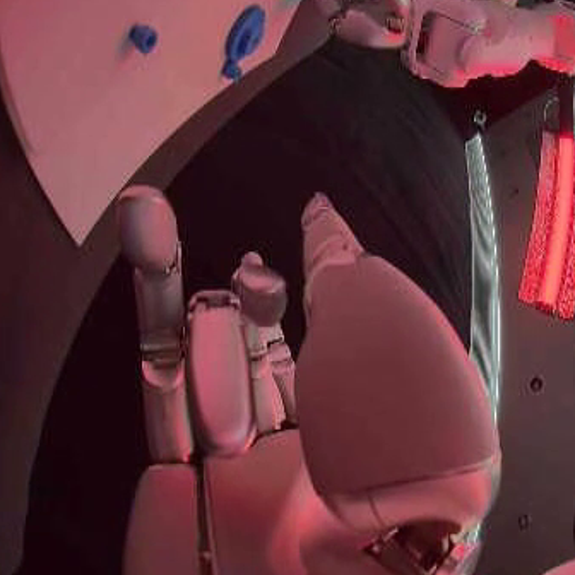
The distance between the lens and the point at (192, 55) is 7 inches.
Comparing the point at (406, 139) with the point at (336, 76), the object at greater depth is the point at (406, 139).
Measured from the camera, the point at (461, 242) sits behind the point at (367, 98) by 11 inches.
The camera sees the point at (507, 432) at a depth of 35 inches.
